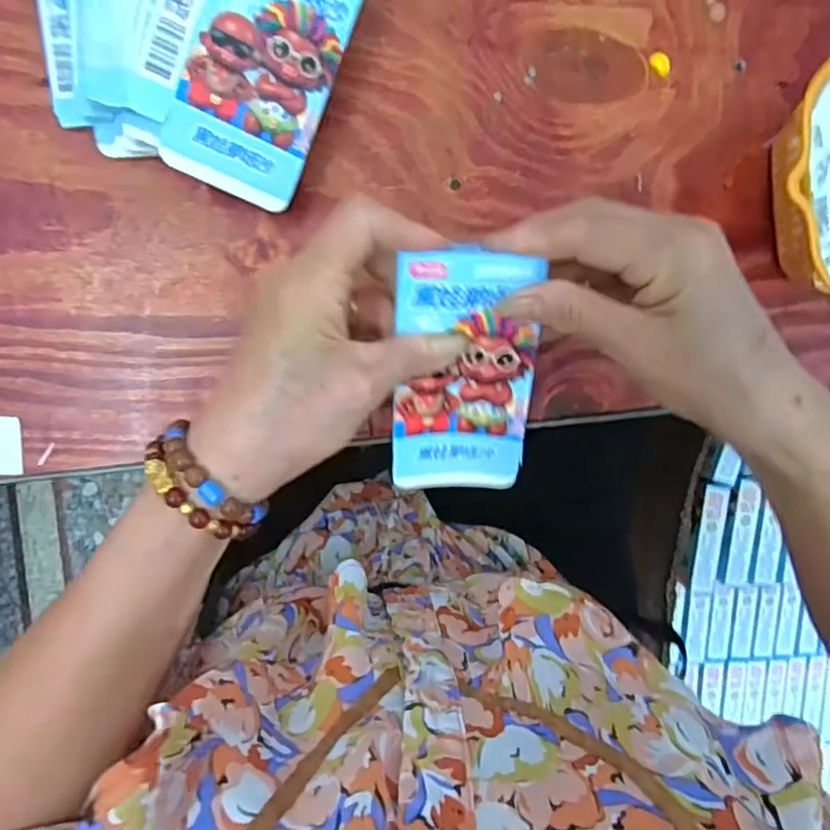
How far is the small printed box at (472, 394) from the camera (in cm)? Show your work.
Edge pixels: (469, 245), (466, 487)
Physical size ≈ 11.4 cm
Apparent size = √((469 - 466)² + (487 - 245)²) = 242 px
Focal length ≈ 640 px
Distance = focal length × physical size / apparent size = 640 × 11.4 / 242 = 30.1 cm
